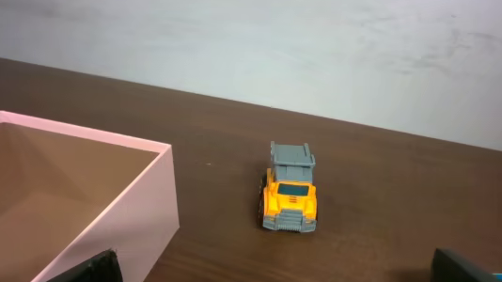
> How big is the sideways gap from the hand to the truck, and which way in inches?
0.8 inches right.
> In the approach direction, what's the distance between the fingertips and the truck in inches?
8.2 inches more.
